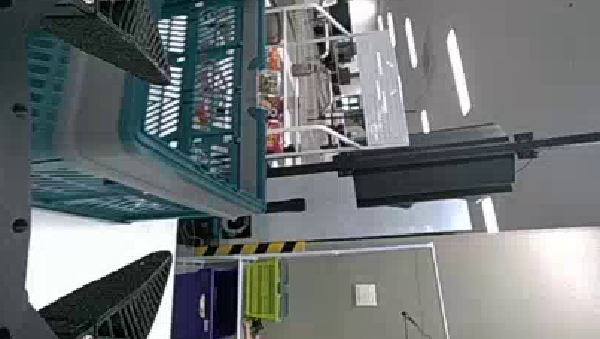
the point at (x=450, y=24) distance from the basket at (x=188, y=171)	18 ft
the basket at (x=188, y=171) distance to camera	1 ft
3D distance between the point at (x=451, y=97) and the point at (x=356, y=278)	12 ft
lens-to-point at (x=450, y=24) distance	16 ft
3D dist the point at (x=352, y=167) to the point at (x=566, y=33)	8 ft
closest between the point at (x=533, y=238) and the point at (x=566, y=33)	the point at (x=533, y=238)
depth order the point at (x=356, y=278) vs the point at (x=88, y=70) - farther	the point at (x=356, y=278)
